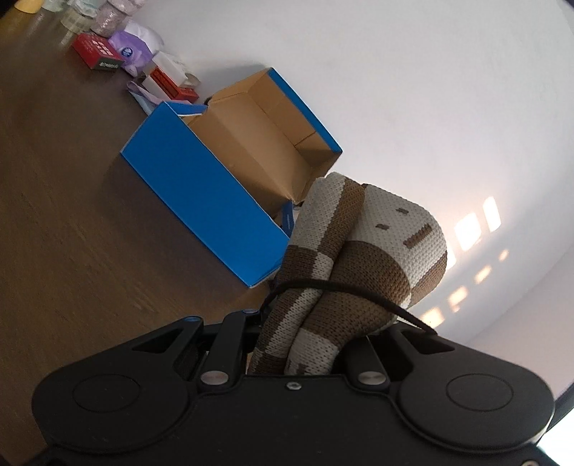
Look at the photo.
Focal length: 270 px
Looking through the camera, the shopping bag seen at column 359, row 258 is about 0.085 metres away.
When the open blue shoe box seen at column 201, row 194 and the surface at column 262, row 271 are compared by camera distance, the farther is the surface at column 262, row 271.
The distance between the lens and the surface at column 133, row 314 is 0.215 metres.
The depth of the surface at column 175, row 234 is 0.346 metres.
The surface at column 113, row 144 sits 0.319 metres from the camera.
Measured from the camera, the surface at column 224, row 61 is 0.581 metres away.
